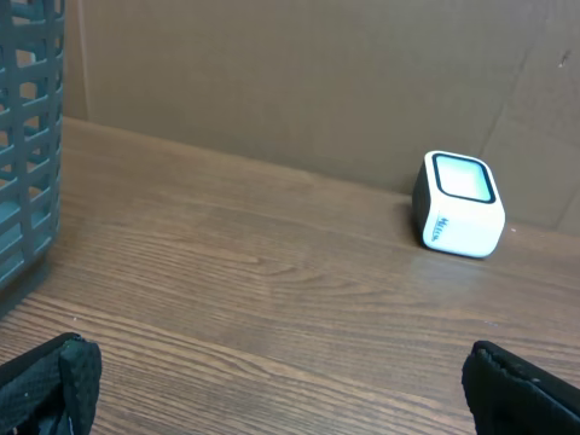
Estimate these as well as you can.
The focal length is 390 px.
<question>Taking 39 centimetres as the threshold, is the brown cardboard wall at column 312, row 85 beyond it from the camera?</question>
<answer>yes</answer>
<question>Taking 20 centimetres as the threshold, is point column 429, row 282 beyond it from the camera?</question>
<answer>yes</answer>
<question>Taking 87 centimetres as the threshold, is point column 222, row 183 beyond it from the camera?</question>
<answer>no</answer>
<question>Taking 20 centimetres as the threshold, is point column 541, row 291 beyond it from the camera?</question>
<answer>yes</answer>
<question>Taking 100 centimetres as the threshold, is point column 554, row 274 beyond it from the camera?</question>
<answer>no</answer>
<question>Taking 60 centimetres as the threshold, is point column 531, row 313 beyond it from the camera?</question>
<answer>no</answer>
